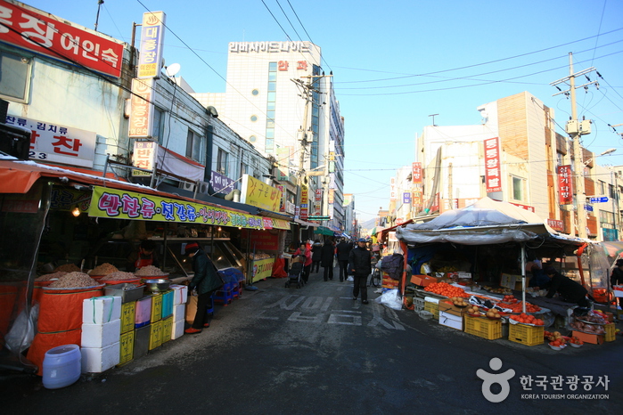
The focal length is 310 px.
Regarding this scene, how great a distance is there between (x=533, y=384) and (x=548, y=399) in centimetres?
44

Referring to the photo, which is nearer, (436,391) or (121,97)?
(436,391)

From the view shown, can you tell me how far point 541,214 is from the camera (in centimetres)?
2248

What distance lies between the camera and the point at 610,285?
10.4 meters

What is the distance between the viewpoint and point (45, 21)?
877cm

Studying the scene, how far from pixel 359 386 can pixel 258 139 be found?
38.5 meters

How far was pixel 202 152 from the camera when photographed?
14820 mm

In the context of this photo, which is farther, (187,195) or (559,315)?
(187,195)

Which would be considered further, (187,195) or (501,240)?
(187,195)

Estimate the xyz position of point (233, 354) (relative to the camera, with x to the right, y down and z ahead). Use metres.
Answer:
(-1.31, 2.46, 5.18)

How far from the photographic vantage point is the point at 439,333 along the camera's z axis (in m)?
7.00

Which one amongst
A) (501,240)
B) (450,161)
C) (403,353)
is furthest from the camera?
(450,161)

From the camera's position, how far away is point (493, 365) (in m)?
5.16

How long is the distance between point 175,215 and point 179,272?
268cm

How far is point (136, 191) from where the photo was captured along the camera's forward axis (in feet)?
17.7

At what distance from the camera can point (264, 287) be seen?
1220 centimetres

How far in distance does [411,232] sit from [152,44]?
33.6 feet

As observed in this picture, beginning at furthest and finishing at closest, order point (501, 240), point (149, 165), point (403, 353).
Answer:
point (149, 165), point (501, 240), point (403, 353)

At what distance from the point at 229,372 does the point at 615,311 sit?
12843mm

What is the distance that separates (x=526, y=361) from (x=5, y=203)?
28.5 ft

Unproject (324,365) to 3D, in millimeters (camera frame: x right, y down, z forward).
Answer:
(209, 2474, 4852)

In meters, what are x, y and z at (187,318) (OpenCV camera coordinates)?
(-2.73, 2.44, 6.83)

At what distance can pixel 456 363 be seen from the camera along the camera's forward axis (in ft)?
17.0
